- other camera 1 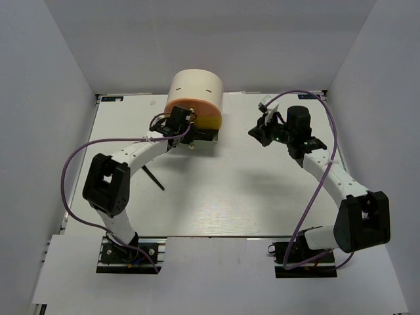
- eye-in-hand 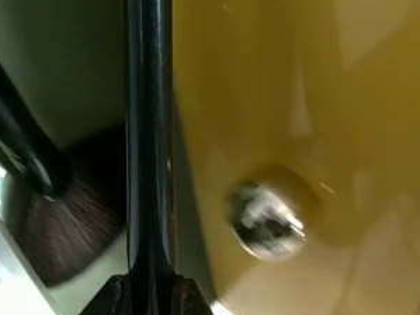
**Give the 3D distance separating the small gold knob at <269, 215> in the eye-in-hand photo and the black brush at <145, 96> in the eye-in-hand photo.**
1.7 inches

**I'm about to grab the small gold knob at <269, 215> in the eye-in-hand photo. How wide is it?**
0.9 inches

